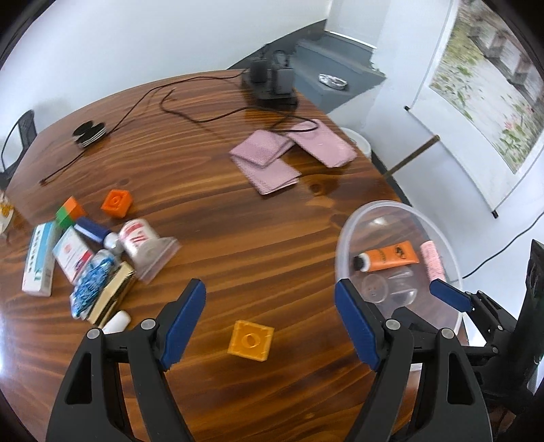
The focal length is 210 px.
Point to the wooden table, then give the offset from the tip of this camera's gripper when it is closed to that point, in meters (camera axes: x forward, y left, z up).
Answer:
(238, 238), offset (0.108, 0.034, 0.022)

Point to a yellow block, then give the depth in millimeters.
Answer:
(251, 340), 163 millimeters

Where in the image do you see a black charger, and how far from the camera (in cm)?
(284, 81), 36.7 cm

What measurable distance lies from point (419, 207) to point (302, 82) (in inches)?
43.81

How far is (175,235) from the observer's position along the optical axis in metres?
0.229

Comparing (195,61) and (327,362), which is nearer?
(327,362)

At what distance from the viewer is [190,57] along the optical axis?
121.9cm

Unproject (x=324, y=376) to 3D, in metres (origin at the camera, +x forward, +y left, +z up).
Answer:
(0.166, -0.057, -0.150)

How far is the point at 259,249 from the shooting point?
0.234 meters

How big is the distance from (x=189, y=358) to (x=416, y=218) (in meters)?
0.344

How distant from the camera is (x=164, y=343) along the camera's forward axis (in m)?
0.063

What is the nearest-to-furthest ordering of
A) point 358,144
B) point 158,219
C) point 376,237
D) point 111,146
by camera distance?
point 158,219
point 376,237
point 111,146
point 358,144

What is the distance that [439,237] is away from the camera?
24.3cm

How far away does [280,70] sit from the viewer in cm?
33.9

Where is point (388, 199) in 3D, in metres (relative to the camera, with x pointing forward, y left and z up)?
(0.310, -0.203, 0.047)

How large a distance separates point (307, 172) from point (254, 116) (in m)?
0.189

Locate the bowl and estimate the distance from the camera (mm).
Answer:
(347,238), 215 mm

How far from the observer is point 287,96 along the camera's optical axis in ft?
1.294

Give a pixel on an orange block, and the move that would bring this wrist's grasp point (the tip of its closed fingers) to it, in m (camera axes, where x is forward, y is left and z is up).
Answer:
(116, 203), offset (0.088, 0.197, 0.066)

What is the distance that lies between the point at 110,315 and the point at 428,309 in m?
0.393

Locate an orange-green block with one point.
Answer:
[70,211]

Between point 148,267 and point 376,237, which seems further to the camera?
point 376,237

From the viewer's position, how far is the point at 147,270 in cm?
18.8
